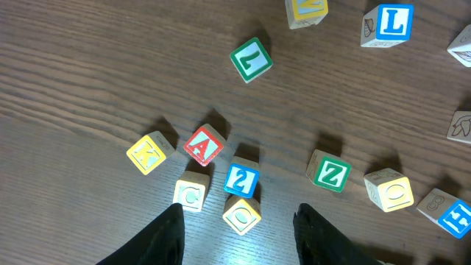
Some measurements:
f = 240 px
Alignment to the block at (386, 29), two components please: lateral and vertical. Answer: Right 132 millimeters, up 63 millimeters.
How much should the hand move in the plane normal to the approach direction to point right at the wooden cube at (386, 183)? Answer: Right 144 millimeters, down 72 millimeters.
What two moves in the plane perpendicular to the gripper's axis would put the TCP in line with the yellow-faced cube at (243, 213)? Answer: Right 7 millimeters, down 105 millimeters.
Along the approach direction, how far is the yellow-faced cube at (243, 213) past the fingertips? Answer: 108 millimeters.
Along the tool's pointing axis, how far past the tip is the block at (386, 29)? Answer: 157 millimeters.
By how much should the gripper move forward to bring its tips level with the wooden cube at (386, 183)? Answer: 113 millimeters.
